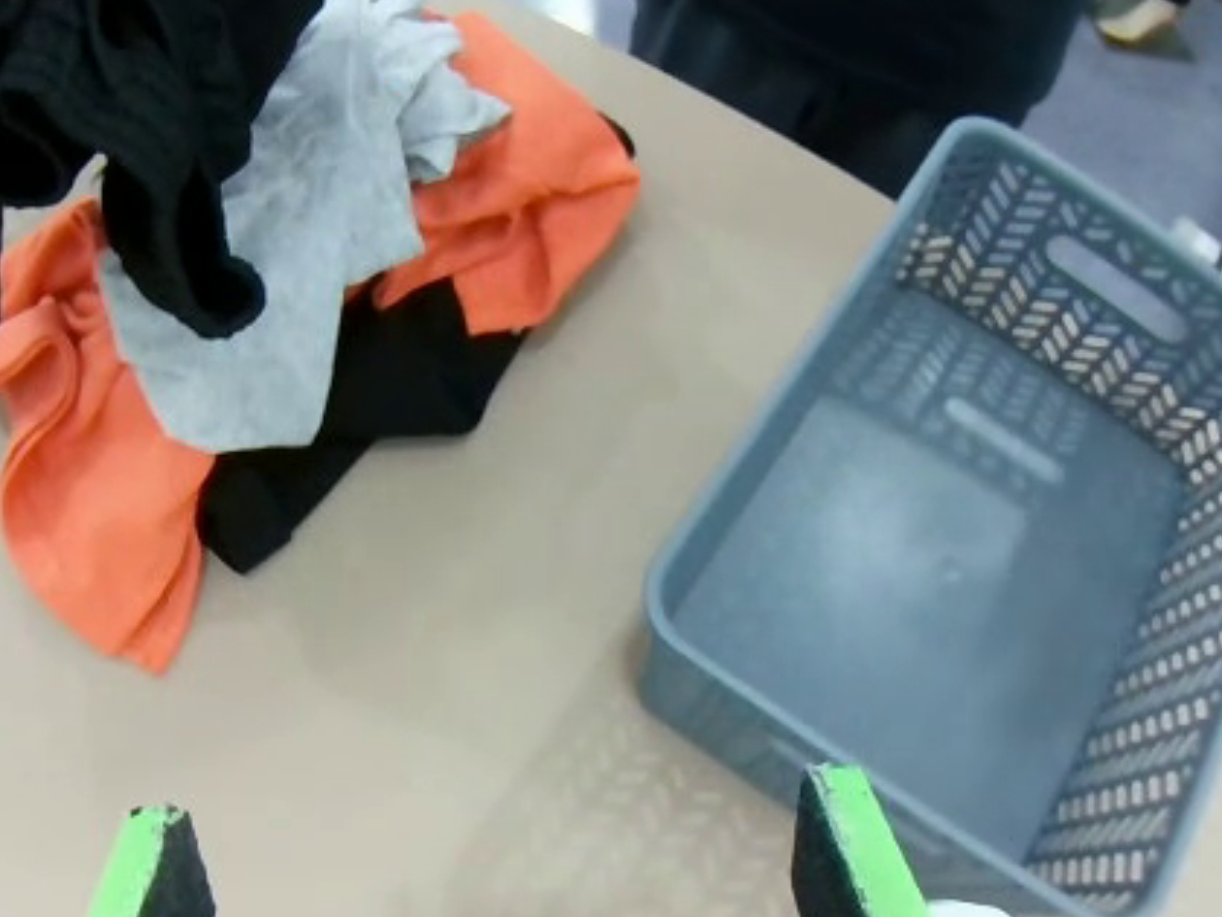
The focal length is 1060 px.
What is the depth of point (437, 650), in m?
0.47
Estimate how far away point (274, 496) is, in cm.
47.4
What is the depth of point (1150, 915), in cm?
31.6
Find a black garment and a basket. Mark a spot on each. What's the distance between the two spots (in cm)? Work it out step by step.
Black garment: at (414, 376), depth ≈ 48.6 cm
Basket: at (976, 572), depth ≈ 49.2 cm
Difference in the image plane ≈ 28.7 cm
Depth difference = 49.2 − 48.6 = 0.6 cm
Total distance = √(difference in the image plane² + depth difference²) = √(28.7² + 0.6²) = 28.7 cm
